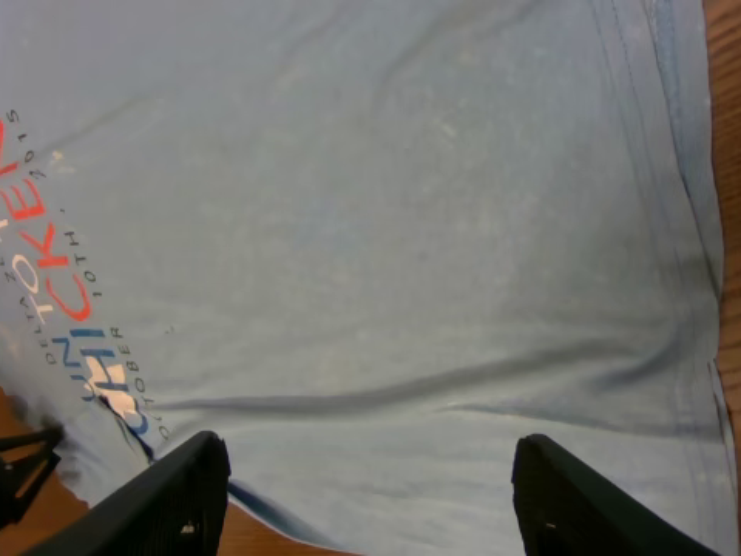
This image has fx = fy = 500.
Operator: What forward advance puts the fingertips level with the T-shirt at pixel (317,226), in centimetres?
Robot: Approximately 19.6 cm
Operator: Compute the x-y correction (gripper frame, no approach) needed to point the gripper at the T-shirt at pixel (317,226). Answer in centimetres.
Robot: Left by 3.0 cm / down by 2.0 cm
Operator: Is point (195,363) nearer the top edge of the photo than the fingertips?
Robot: Yes
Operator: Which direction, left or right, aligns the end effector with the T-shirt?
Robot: Left
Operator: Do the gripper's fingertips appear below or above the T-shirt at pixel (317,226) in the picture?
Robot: Below
